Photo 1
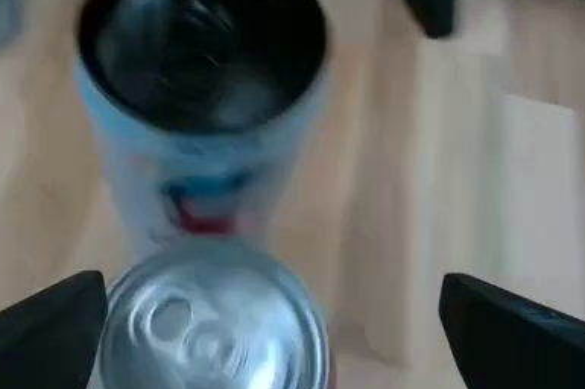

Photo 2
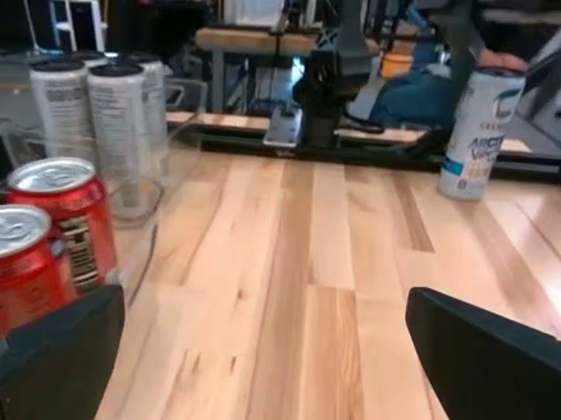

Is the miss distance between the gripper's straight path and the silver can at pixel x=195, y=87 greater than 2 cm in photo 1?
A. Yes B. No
A. Yes
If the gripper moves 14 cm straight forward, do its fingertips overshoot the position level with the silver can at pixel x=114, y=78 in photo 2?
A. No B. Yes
A. No
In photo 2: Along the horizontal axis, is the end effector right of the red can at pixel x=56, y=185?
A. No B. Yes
B. Yes
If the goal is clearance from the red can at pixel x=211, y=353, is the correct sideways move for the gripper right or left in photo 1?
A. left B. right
B. right
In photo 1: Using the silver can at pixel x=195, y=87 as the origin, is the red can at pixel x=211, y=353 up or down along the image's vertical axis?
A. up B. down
B. down
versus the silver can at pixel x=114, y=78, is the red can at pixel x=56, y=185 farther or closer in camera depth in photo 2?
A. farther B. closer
B. closer
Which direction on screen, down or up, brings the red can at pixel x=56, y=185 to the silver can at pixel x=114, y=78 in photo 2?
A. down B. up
B. up
